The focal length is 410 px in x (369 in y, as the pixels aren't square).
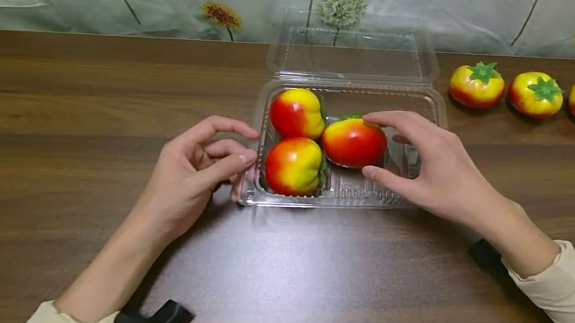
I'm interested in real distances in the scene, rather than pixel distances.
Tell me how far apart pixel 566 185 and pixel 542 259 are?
7.81 inches

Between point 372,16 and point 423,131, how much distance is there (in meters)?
0.301

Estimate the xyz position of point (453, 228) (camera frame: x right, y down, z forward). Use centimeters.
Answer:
(19.2, 9.0, 46.7)

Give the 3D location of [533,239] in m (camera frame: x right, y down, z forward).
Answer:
(0.225, 0.083, 0.353)

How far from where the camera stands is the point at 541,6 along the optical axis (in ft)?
1.612

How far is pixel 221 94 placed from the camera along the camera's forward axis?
57.1 cm

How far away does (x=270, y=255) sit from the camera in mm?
479

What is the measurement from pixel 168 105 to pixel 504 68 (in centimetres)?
53.1

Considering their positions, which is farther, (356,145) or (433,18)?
(433,18)

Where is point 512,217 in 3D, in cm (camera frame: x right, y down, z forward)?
(20.9, 6.2, 36.0)

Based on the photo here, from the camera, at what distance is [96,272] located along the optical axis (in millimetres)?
430

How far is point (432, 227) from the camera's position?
1.541ft

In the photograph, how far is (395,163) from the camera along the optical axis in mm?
522

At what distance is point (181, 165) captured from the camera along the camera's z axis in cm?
45.3

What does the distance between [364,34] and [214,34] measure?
0.807 feet

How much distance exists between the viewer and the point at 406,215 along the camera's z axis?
48.1cm

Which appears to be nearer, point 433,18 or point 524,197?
point 524,197

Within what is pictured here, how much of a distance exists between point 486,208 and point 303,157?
0.196 m

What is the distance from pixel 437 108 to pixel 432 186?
0.465 feet

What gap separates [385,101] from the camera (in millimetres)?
509
